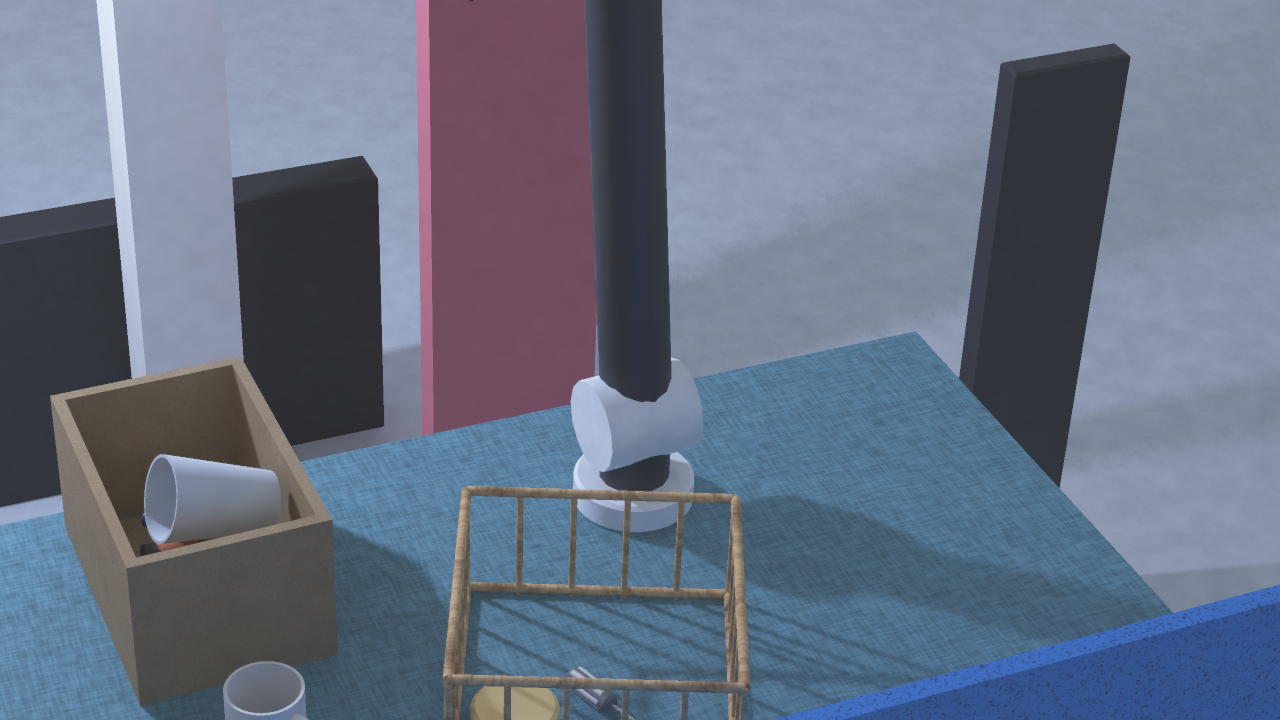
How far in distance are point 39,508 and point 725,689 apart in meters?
2.046

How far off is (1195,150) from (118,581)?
3298mm

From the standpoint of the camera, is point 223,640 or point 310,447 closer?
point 223,640

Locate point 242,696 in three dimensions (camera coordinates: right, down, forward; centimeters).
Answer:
(-37.4, 31.7, 233.9)

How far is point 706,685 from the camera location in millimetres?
2256

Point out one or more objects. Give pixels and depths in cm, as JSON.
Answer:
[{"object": "screwdriver", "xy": [595, 696], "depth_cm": 241.1}]

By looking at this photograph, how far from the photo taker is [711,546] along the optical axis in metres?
2.640

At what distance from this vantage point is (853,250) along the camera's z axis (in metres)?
4.770

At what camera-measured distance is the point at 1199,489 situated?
4173 millimetres

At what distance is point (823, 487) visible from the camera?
2.734 m

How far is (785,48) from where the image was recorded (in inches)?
215.21

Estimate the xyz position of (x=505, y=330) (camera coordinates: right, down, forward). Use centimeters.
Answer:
(-20.0, -4.4, 370.5)

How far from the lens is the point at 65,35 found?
539.0cm

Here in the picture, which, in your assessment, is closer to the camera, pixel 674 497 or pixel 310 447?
pixel 674 497

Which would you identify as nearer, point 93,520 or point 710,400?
point 93,520

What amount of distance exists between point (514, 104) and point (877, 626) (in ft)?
4.002

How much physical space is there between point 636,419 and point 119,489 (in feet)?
1.800

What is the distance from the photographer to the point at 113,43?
3.459 meters
